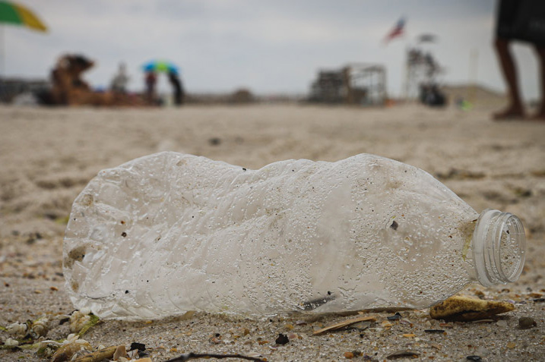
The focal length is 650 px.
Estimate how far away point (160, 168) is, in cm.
27.7
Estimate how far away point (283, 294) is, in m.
0.252
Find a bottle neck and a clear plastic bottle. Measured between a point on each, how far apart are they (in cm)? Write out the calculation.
Bottle neck: pixel (498, 247), depth ≈ 23.8 cm
Clear plastic bottle: pixel (276, 239), depth ≈ 25.4 cm
Difference across the image ≈ 8.1 cm
Depth difference = 25.4 - 23.8 = 1.6 cm
Total distance = √(difference across the image² + depth difference²) = √(8.1² + 1.6²) = 8.3 cm
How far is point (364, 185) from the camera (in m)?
0.252
